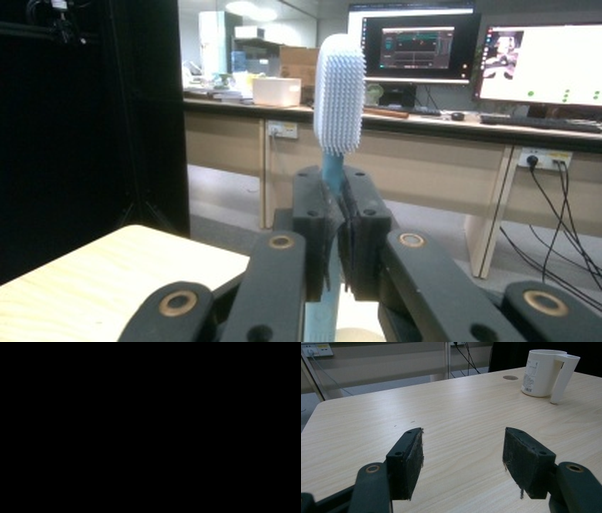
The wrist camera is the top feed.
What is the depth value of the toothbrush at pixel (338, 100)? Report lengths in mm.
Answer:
approximately 81 mm
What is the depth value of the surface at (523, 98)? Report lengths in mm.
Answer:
approximately 1408 mm
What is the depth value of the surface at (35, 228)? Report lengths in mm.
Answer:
approximately 1166 mm
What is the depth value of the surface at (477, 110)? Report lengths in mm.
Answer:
approximately 1594 mm
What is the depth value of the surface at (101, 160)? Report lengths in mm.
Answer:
approximately 1326 mm
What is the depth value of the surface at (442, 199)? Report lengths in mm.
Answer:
approximately 1393 mm
